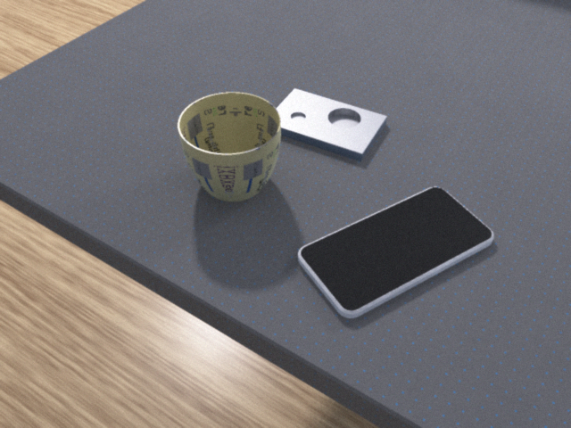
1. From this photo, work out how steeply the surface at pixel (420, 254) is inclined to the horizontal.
Approx. 0°.
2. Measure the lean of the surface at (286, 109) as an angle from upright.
Approx. 90°.
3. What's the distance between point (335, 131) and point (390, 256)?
Approx. 156 mm.
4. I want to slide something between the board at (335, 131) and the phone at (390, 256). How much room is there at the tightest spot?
Approx. 64 mm.
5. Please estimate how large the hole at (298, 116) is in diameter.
Approx. 16 mm.
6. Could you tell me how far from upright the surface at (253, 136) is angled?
Approx. 16°.
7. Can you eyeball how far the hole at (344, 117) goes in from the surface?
Approx. 8 mm.
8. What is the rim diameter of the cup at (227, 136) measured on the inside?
Approx. 81 mm.
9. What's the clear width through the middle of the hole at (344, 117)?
Approx. 33 mm.
